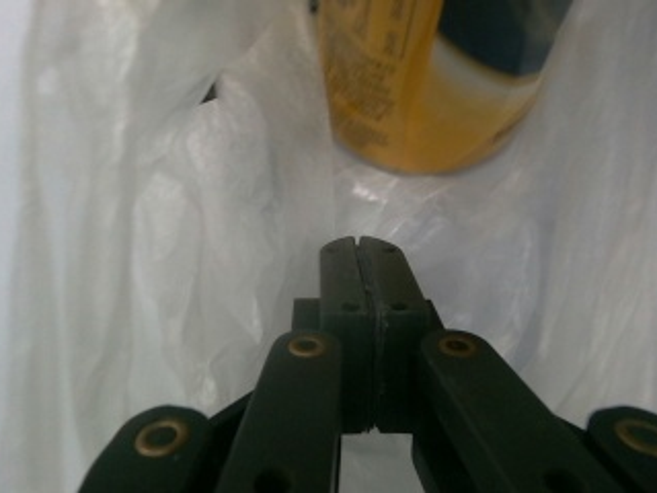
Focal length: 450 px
Query: How far off is the surface at (91, 229) from whoever took this picture in m?
Result: 0.123 m
Query: i need the depth for the surface at (469, 356)
(in m)
Result: 0.067 m
Query: depth from camera for the surface at (419, 231)
(in m)
Result: 0.134 m
Query: Between the surface at (442, 403) and the surface at (124, 253), what's the distance in m?
Result: 0.099 m
Query: Can you tell how far the surface at (413, 220) is from the camera in m?
Result: 0.135 m
Query: Compute the depth of the surface at (132, 333) in camera coordinates. (in m)
Result: 0.122 m
Query: between the surface at (442, 403) and the surface at (124, 253) which is further from camera
Result: the surface at (124, 253)
